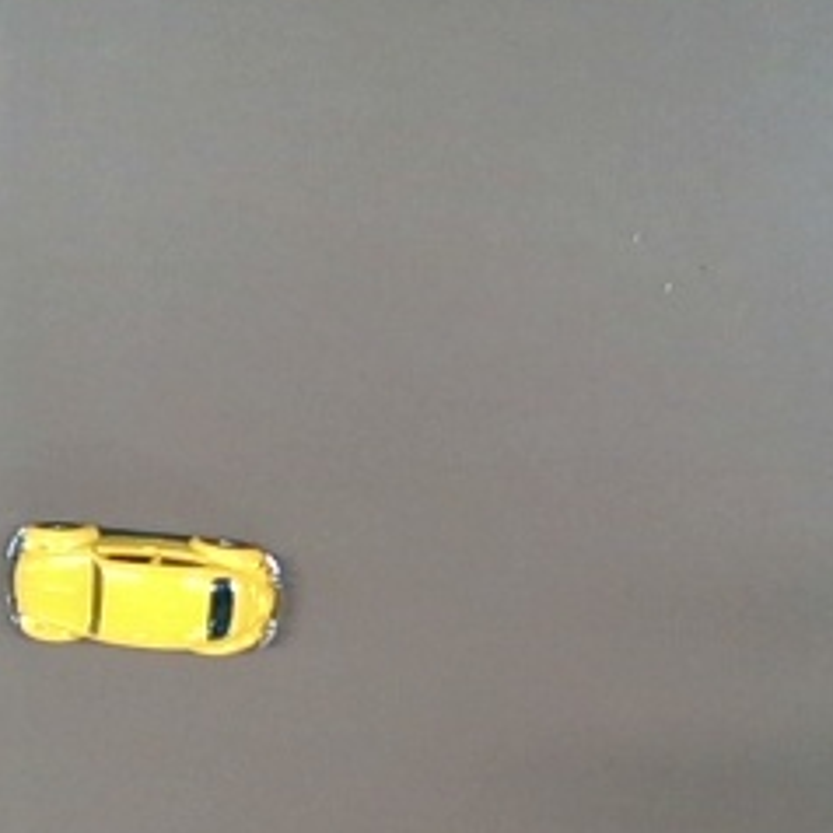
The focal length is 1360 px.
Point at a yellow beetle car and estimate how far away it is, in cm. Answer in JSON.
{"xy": [131, 589], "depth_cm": 53.2}
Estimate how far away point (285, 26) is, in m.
0.52
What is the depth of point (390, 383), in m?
0.55
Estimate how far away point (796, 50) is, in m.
0.52
